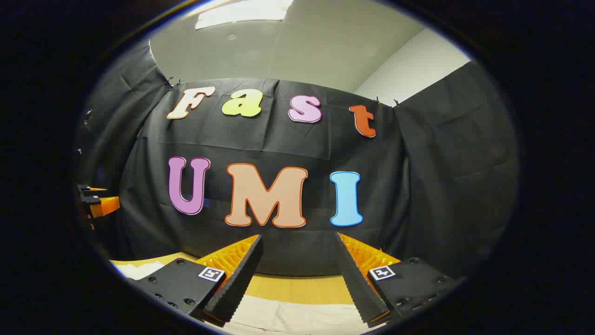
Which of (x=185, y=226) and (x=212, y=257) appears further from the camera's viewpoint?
(x=185, y=226)

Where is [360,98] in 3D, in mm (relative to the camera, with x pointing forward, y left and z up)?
(1079, -549, 718)

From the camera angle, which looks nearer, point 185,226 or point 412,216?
point 185,226

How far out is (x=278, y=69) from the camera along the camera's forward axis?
6.878 ft

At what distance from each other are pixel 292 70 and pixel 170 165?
8.740 feet

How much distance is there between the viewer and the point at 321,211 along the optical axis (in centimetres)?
66.5

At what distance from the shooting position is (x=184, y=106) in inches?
27.08

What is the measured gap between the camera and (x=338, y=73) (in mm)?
2228

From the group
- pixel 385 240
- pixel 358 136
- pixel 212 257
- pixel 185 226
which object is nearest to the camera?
pixel 212 257

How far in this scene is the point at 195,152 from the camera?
0.63 metres

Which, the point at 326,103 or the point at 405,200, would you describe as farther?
the point at 326,103

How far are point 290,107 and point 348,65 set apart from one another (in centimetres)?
234.2

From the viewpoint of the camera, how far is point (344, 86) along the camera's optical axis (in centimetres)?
257.9

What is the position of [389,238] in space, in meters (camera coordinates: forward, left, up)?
(0.697, -0.554, -0.464)

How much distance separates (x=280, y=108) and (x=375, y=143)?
66.4 centimetres

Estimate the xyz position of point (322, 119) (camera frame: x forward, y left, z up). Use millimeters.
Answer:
(859, -148, 362)

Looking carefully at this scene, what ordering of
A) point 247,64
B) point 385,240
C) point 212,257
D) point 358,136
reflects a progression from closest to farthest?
point 212,257 < point 385,240 < point 358,136 < point 247,64

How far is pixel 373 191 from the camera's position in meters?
0.76

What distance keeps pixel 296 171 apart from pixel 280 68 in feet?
8.32

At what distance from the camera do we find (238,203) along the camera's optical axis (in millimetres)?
608

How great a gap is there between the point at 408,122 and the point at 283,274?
1538 mm

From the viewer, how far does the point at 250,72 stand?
6.775ft

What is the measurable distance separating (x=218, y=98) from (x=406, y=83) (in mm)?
2206
